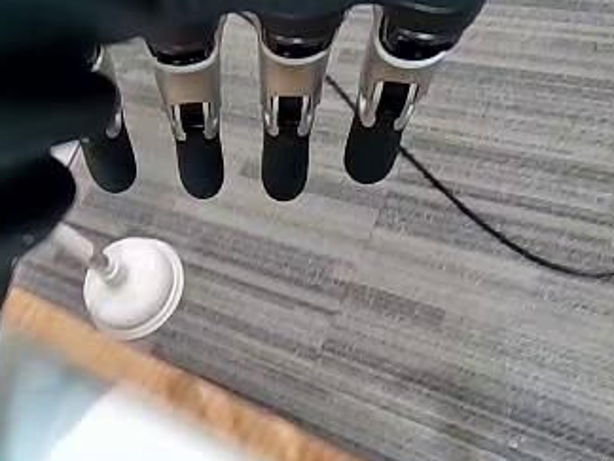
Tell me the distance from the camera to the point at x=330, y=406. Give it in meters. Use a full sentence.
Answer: Relative to the camera, the point at x=330, y=406 sits at a depth of 0.655m.
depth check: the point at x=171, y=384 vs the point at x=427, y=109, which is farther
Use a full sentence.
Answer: Comparing the point at x=171, y=384 with the point at x=427, y=109, the object at greater depth is the point at x=427, y=109.
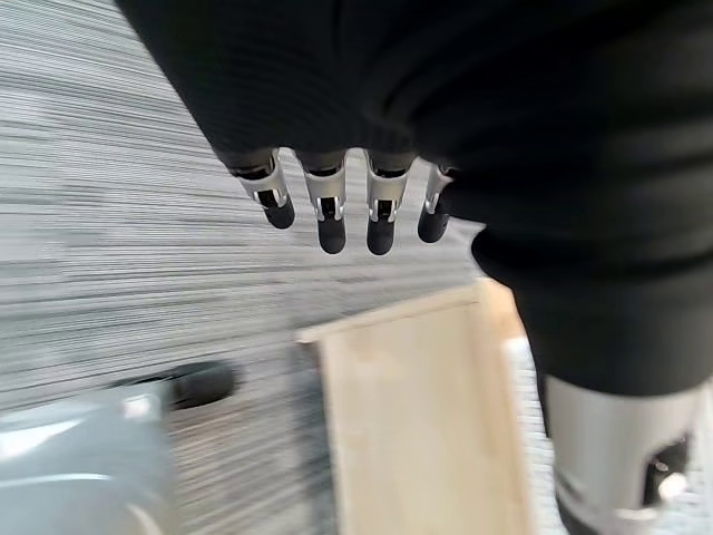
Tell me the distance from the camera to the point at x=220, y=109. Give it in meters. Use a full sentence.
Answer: Relative to the camera, the point at x=220, y=109 sits at a depth of 0.077m.
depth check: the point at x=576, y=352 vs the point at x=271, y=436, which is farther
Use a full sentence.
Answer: Comparing the point at x=576, y=352 with the point at x=271, y=436, the object at greater depth is the point at x=271, y=436.
